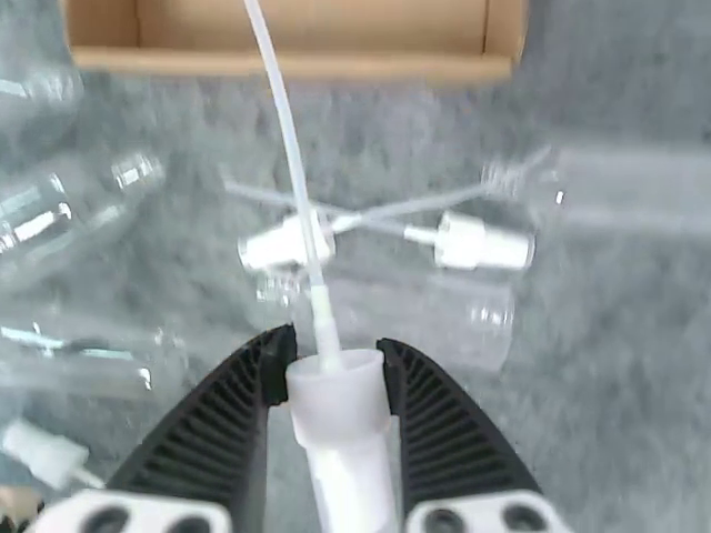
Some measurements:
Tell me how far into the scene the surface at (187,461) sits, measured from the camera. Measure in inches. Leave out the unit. 3.4
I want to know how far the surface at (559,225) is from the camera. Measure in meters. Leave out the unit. 0.239
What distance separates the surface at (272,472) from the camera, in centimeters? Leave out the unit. 27.7
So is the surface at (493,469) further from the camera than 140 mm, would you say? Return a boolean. false
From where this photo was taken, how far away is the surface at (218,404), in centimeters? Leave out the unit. 10.3
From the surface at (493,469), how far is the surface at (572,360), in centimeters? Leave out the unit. 18.6
